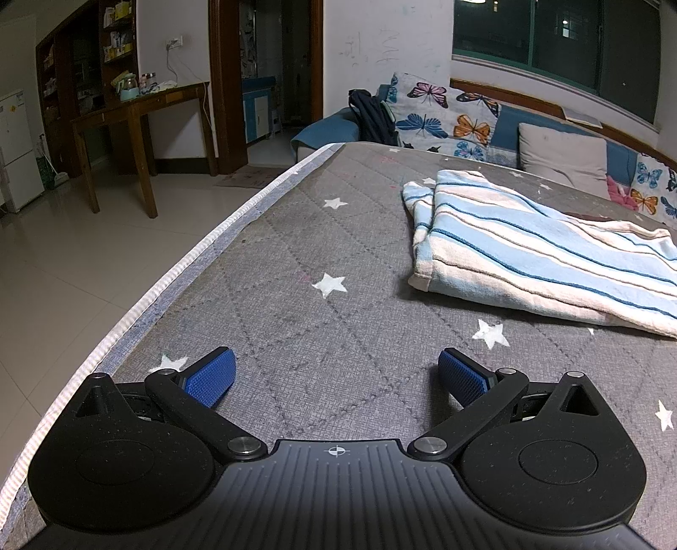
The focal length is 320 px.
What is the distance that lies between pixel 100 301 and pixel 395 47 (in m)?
2.09

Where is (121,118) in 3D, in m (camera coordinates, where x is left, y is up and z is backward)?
(1.248, 0.931, -1.334)

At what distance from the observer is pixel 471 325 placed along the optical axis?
7.16 inches

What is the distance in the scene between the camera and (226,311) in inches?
7.47

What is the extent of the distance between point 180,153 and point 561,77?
3227 millimetres

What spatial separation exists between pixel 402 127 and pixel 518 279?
4.986 feet

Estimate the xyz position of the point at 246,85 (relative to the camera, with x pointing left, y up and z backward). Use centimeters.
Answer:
(86.3, 182.0, -248.0)

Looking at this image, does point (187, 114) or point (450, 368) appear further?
point (187, 114)

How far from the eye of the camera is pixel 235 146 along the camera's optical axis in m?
2.27

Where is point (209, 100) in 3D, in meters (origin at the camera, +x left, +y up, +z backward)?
(0.956, 1.333, -1.950)

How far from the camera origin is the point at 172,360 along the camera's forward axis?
0.16 m

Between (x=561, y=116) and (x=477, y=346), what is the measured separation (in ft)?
6.95

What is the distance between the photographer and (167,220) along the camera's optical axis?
1739mm

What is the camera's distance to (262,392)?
0.15m

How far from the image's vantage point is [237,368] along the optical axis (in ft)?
0.51

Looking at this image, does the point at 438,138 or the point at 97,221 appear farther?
the point at 97,221

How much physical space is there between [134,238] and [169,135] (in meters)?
1.16

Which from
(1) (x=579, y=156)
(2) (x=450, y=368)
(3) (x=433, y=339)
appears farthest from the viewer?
(1) (x=579, y=156)

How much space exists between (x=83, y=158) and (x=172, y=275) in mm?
2351

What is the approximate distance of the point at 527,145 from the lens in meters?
1.39

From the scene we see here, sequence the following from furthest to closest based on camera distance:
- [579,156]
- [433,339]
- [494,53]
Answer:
[494,53] > [579,156] > [433,339]

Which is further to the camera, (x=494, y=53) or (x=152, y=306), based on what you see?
(x=494, y=53)

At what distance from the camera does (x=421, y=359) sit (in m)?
0.16
